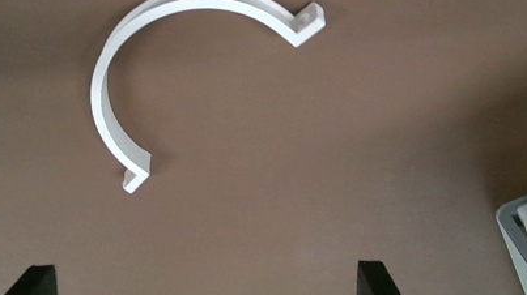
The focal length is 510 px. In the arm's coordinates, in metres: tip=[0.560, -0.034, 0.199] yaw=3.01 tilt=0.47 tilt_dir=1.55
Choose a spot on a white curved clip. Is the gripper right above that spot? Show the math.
White curved clip: pixel (300, 26)
Going straight down, the gripper lands at: (206, 13)
Gap right in the picture ≈ 0.060 m
Gap up in the picture ≈ -0.004 m
Picture right, in the arm's axes = (cos(yaw), sin(yaw)) = (cos(3.01), sin(3.01)) = (-0.991, 0.131)
Picture up, in the arm's axes = (-sin(yaw), cos(yaw)) = (-0.131, -0.991)
Move = gap right × picture right + gap up × picture up = 0.060 × (-0.991, 0.131) + (-0.004) × (-0.131, -0.991) = (-0.059, 0.012) m
Goal = tip + move = (0.560, -0.034) + (-0.059, 0.012) = (0.501, -0.022) m
Distance to move = √((-0.059)² + 0.012²) = 0.060 m
Lined up (within 0.02 m)? 0.060 ≥ 0.02, so no
